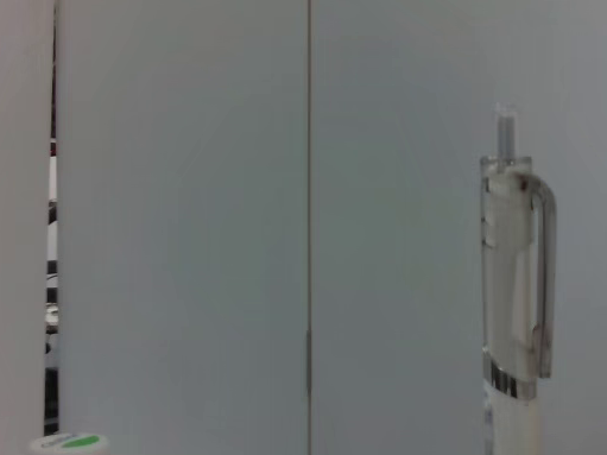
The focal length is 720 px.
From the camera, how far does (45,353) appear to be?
2.757 ft

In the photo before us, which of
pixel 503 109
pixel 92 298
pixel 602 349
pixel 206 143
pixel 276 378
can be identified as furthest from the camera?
pixel 92 298

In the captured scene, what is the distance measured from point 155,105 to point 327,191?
0.843 ft

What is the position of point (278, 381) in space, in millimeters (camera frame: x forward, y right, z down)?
(570, -20, 123)

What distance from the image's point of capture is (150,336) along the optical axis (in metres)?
0.708

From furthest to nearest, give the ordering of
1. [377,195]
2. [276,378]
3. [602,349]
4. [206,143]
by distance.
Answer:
[206,143]
[276,378]
[377,195]
[602,349]

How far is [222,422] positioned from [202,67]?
12.48 inches

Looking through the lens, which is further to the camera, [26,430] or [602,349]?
[26,430]

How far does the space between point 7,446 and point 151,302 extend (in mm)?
264

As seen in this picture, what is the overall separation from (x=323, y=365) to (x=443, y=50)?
9.44 inches

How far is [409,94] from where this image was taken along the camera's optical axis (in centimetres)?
48.6

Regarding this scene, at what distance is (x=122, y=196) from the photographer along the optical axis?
0.753 metres

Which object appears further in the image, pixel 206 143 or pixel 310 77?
pixel 206 143

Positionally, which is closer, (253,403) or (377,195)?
(377,195)

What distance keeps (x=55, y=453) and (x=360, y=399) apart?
263mm

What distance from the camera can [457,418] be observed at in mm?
447

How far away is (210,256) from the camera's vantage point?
2.104 feet

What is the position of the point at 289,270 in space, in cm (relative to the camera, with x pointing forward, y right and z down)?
(56.6, -1.1, 3.4)

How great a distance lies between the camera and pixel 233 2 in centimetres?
63.2

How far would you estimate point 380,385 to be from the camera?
493 mm

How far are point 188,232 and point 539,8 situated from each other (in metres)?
0.371

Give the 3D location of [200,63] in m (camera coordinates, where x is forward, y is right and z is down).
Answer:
(0.663, -0.094, -0.149)

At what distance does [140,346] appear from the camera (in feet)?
2.364
